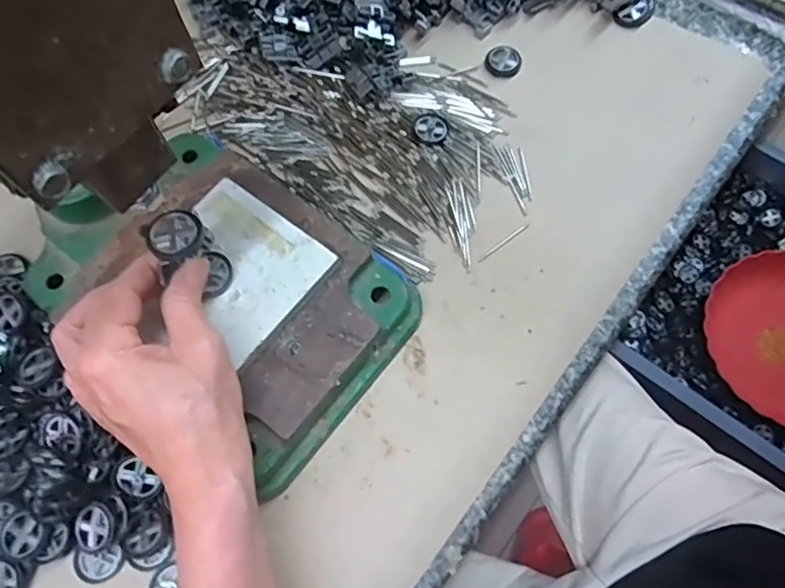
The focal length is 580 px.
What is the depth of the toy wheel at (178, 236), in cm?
29.2
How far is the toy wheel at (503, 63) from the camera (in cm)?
46.0
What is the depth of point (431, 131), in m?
0.430
